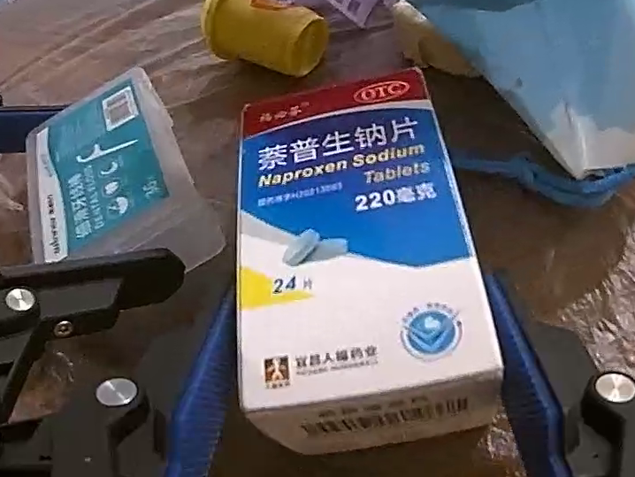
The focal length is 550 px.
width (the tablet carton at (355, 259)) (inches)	2
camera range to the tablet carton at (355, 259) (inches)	4
